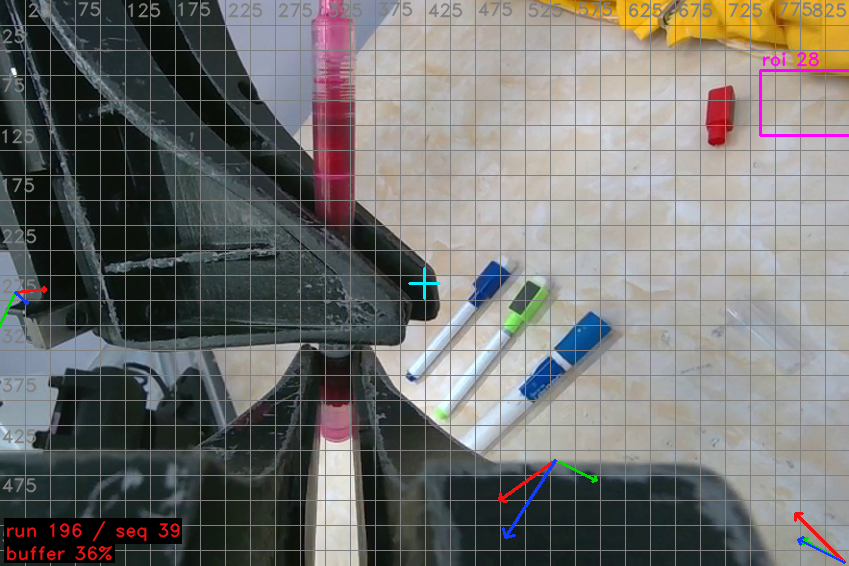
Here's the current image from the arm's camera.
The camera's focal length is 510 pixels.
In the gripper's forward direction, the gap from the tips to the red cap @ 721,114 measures 0.18 m.
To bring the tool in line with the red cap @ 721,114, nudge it right.
